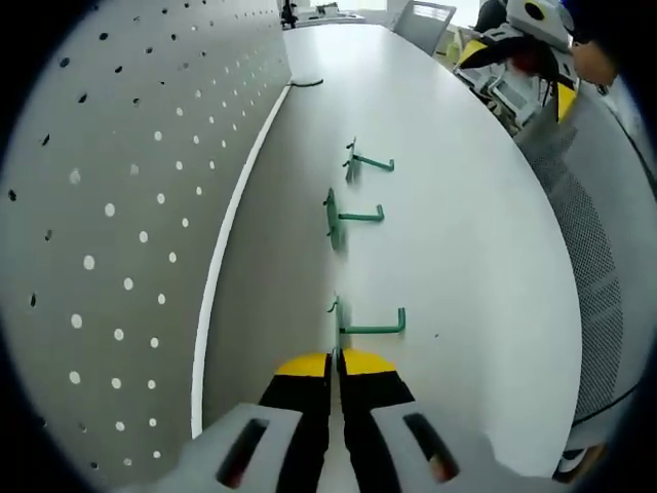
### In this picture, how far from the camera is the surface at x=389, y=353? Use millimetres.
Approx. 120 millimetres

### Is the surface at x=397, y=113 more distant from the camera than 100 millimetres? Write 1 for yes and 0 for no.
1

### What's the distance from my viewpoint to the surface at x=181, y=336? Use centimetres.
Approx. 10.6 centimetres

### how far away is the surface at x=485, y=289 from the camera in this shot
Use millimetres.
Approx. 130 millimetres

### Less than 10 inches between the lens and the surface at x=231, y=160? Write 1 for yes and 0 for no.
1

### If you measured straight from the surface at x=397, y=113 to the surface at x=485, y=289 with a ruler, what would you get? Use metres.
Approx. 0.228 metres

